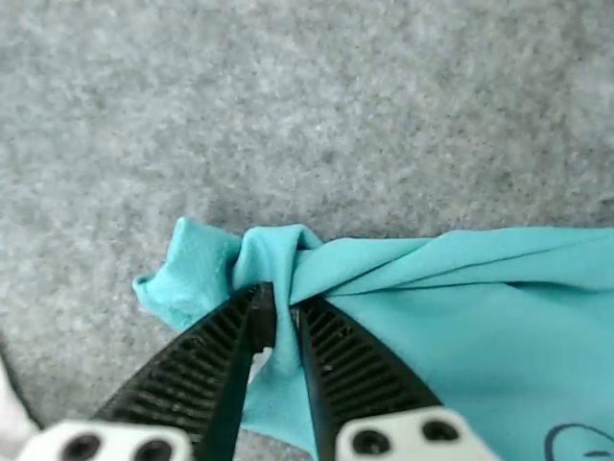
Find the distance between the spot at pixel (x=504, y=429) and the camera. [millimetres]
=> 124 millimetres
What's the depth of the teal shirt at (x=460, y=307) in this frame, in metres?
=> 0.121 metres
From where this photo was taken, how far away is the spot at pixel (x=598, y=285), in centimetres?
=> 11.7 centimetres
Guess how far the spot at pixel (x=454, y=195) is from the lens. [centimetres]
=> 12.3 centimetres
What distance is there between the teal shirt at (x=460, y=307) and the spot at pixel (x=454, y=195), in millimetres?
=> 31 millimetres
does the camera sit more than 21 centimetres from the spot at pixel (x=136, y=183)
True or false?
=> false
